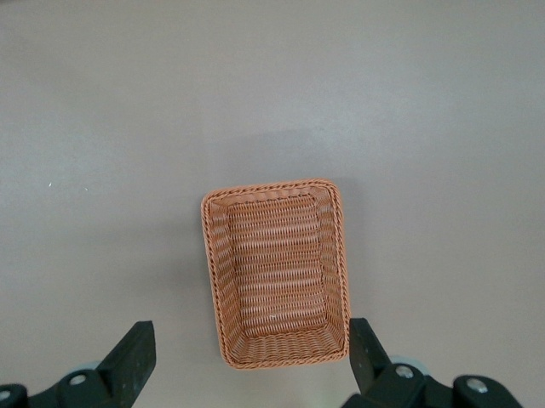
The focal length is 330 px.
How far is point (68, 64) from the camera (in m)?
0.611
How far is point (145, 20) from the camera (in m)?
0.596
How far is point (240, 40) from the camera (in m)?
0.595
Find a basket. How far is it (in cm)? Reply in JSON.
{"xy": [275, 235], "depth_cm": 63.8}
